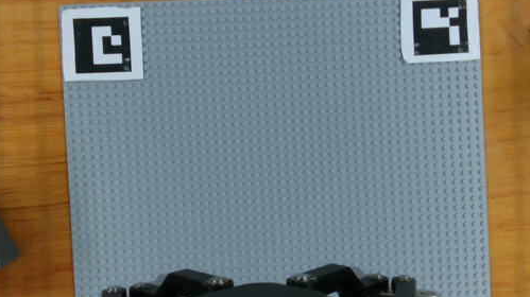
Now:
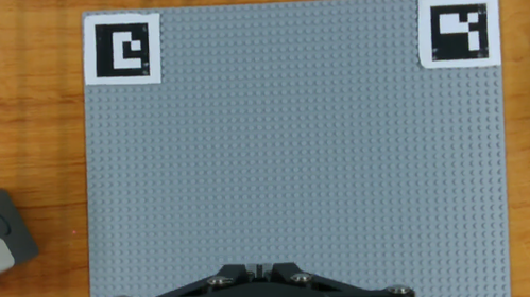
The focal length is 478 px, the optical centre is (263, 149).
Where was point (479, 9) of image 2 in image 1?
[459, 3]
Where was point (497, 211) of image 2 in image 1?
[477, 202]
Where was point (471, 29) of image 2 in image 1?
[451, 23]
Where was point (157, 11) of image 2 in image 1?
[138, 4]
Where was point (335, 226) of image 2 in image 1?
[321, 220]
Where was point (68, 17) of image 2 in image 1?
[44, 11]
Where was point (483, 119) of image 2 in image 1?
[463, 112]
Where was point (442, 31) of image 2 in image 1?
[423, 26]
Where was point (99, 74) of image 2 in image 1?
[78, 70]
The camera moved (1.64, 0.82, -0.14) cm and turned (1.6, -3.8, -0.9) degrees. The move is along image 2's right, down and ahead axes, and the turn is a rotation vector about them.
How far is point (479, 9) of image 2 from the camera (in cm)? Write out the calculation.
Match in image 1: (459, 3)
Lens distortion: small
With the camera's turn undone = (459, 3) rotated by (-1.6, 3.8, 0.9) degrees = (498, 17)
Disparity in x = 498 - 479 = 19 px
Pixels from centre = 498 - 263 = 235 px
Depth = (focal length * move right - pixels from centre * move ahead) / disparity = (478 * 1.64 - 235 * (-0.14)) / 19 = (783.92 - (-32.9)) / 19 = 816.82 / 19 = 43.0 cm
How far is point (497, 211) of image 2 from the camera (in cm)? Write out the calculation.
Match in image 1: (477, 202)
Lens distortion: small
With the camera's turn undone = (477, 202) rotated by (-1.6, 3.8, 0.9) degrees = (516, 221)
Disparity in x = 516 - 497 = 19 px
Pixels from centre = 516 - 263 = 253 px
Depth = (focal length * move right - pixels from centre * move ahead) / disparity = (478 * 1.64 - 253 * (-0.14)) / 19 = (783.92 - (-35.42)) / 19 = 819.34 / 19 = 43.1 cm
